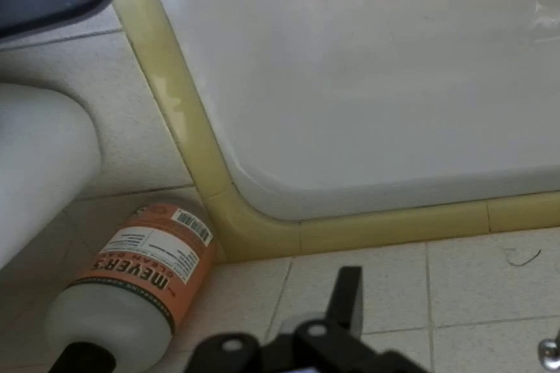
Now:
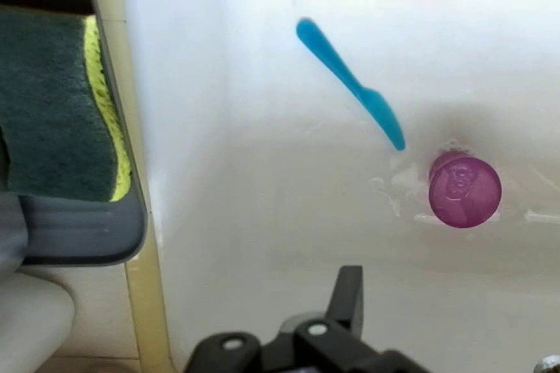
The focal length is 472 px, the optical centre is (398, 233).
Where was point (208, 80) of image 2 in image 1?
out of view
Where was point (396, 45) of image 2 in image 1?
out of view
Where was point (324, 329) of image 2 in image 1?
on the gripper
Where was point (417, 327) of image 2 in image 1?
[532, 116]
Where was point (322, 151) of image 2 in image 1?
out of view
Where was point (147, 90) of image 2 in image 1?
out of view
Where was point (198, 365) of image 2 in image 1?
on the gripper
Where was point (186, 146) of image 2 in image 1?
out of view
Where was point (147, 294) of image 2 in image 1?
[175, 92]
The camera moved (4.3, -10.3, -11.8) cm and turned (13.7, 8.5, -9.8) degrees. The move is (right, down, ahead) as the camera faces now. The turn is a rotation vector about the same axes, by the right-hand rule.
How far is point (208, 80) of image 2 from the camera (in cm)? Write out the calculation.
Match in image 1: out of view, so can't triangulate
Estimated depth ≈ 46.5 cm
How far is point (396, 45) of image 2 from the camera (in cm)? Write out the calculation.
Match in image 1: out of view, so can't triangulate
Estimated depth ≈ 51.0 cm
